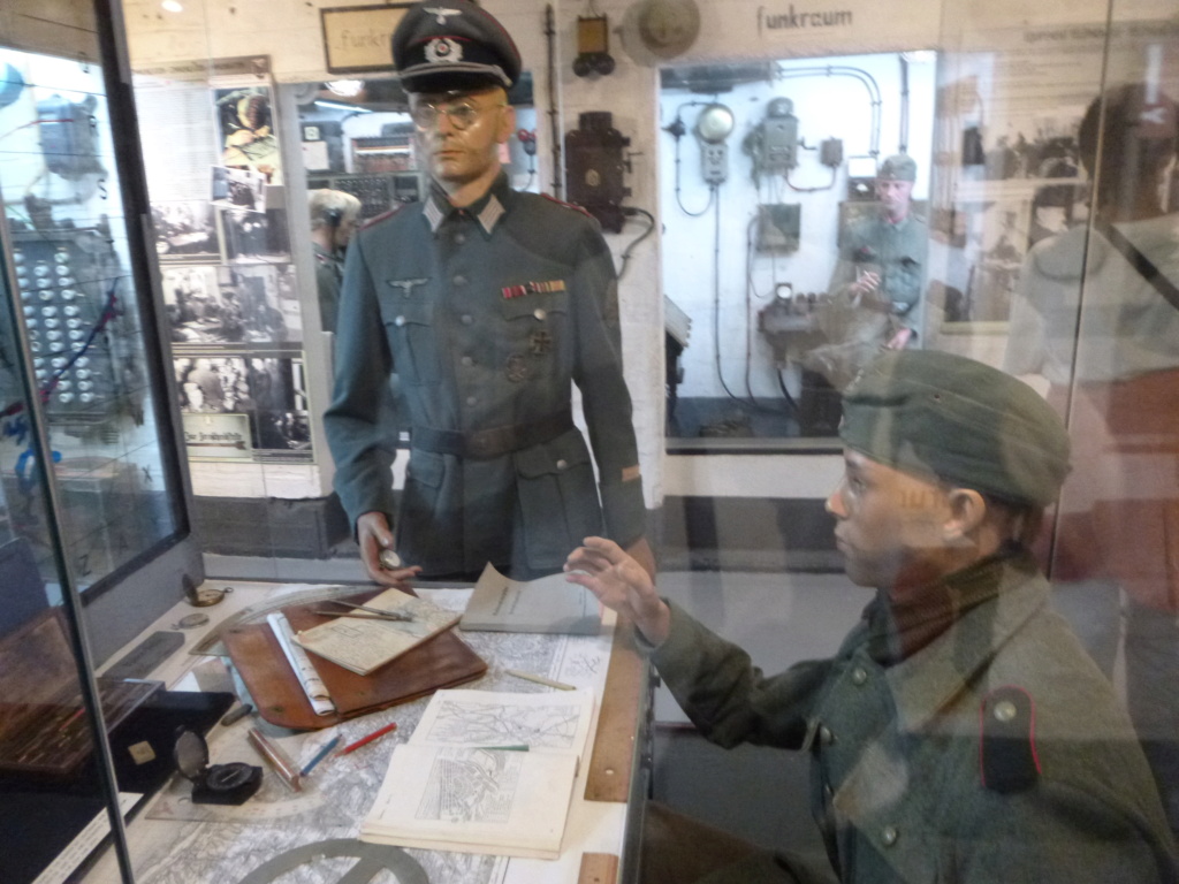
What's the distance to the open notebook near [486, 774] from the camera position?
About 1.51 meters
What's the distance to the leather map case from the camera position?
About 1.65 meters
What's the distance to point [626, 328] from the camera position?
About 1.97 meters
